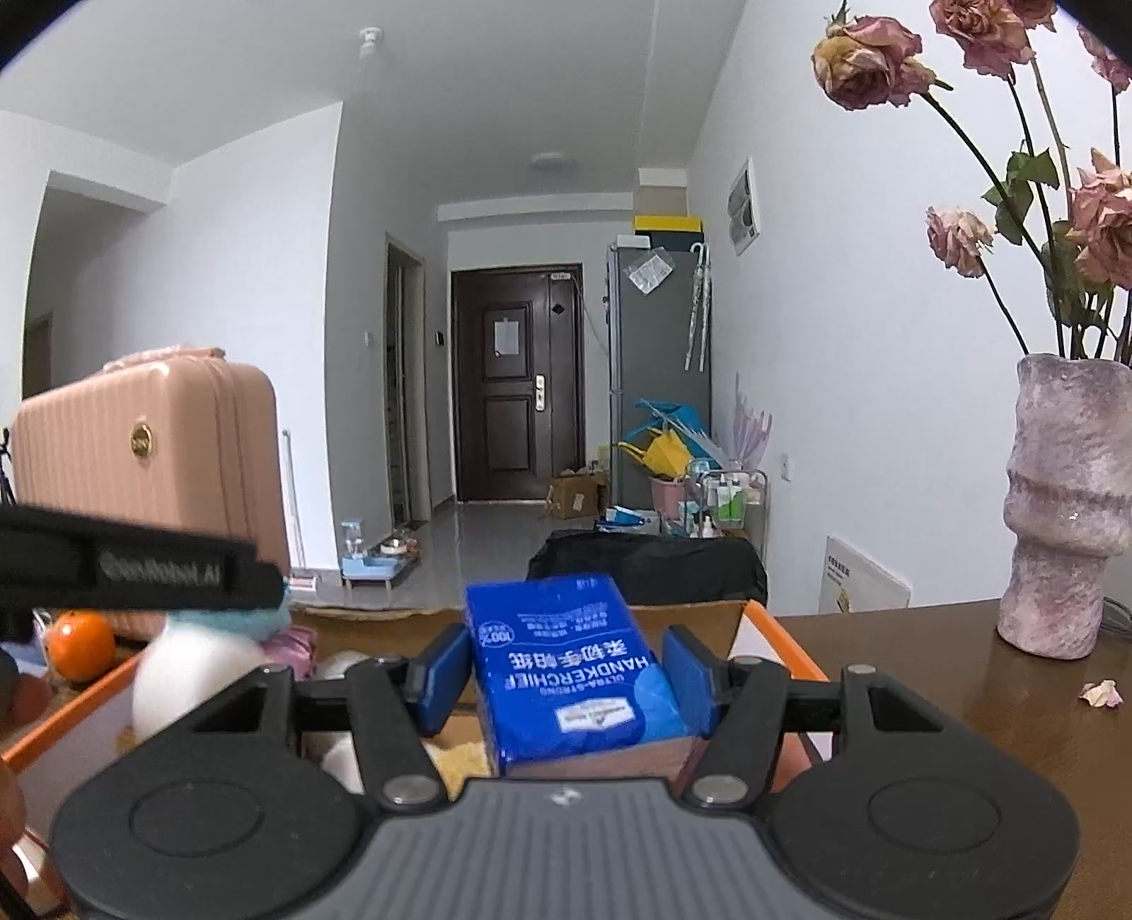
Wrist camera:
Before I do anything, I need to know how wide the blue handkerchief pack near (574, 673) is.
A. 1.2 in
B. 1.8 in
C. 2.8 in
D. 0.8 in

B.

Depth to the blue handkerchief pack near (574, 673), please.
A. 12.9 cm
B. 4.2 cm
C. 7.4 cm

A.

